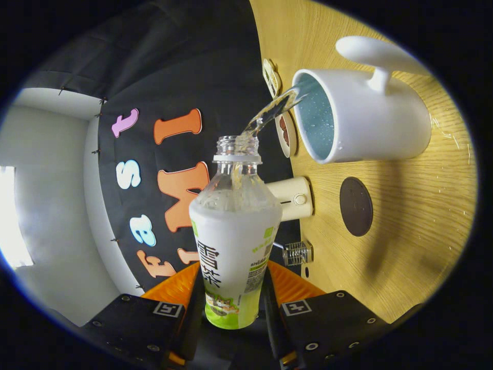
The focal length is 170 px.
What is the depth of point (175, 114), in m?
0.754
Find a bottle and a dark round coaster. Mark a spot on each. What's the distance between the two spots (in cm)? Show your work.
Bottle: pixel (233, 241), depth ≈ 8.3 cm
Dark round coaster: pixel (355, 206), depth ≈ 18.1 cm
Difference across the image ≈ 16.3 cm
Depth difference = 18.1 − 8.3 = 9.8 cm
Straight-line distance = √(difference across the image² + depth difference²) = √(16.3² + 9.8²) = 19.0 cm
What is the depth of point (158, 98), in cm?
77.7
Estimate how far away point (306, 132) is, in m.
0.114
